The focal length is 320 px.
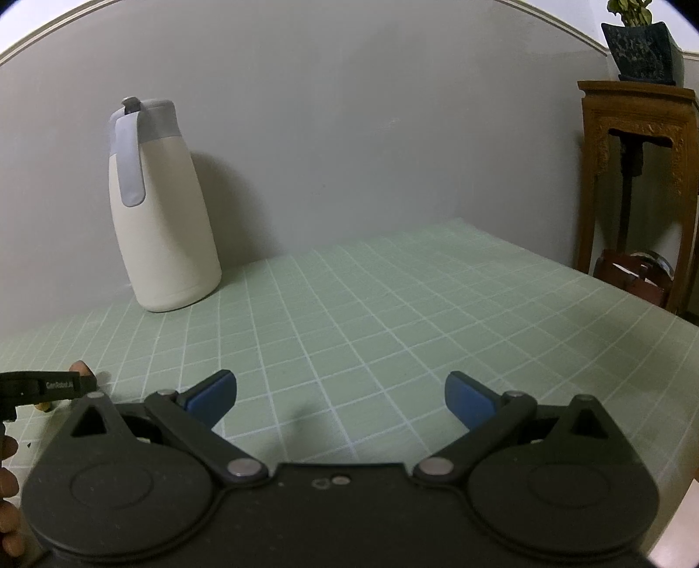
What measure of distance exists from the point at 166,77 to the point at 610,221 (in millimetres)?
1134

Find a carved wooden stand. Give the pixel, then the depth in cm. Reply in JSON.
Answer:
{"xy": [590, 182], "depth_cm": 56.9}

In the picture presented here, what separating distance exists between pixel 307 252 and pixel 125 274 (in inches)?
12.22

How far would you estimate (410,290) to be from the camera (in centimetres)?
34.5

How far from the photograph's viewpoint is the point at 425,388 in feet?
0.681

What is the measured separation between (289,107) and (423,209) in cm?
29.9

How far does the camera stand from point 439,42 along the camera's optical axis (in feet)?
1.492

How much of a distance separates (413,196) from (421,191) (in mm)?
19

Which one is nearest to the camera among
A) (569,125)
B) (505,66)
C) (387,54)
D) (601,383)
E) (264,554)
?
(264,554)

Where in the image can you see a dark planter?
[640, 53]

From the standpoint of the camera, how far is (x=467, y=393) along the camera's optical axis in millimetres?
108

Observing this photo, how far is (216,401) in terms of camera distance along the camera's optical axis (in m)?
0.108

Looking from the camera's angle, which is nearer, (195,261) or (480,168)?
(195,261)

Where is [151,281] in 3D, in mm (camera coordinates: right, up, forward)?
(-231, 19, 349)

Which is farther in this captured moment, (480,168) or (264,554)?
(480,168)

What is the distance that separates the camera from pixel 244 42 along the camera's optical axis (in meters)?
0.377

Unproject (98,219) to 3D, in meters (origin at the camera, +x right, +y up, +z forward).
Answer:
(-0.392, 0.124, 0.407)

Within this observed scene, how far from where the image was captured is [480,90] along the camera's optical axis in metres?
0.514

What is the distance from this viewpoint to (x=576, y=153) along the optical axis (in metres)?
0.648
